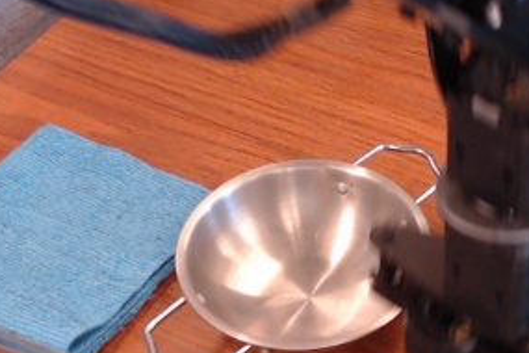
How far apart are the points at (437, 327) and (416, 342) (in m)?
0.009
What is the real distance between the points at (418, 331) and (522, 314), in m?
0.045
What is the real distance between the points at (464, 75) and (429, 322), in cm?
9.4
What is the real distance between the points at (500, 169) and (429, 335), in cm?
8.1
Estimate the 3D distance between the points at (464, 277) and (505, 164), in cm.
5.1
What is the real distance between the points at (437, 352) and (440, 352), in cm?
0.2
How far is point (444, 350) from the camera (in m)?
0.360
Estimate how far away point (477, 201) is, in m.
0.309
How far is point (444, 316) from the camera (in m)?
0.362
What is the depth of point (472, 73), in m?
0.297
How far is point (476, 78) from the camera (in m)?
0.295
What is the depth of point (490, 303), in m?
0.330
